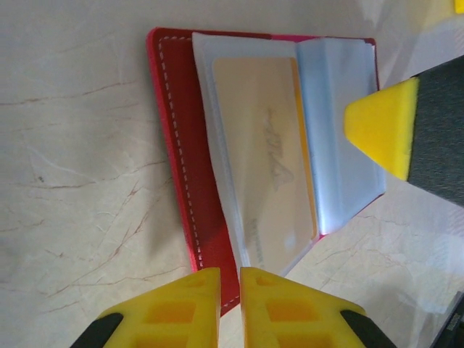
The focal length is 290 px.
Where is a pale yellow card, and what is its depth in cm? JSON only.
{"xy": [257, 88], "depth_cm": 10.3}
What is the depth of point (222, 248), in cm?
10.2
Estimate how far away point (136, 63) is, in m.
0.09
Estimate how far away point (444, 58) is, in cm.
29.6
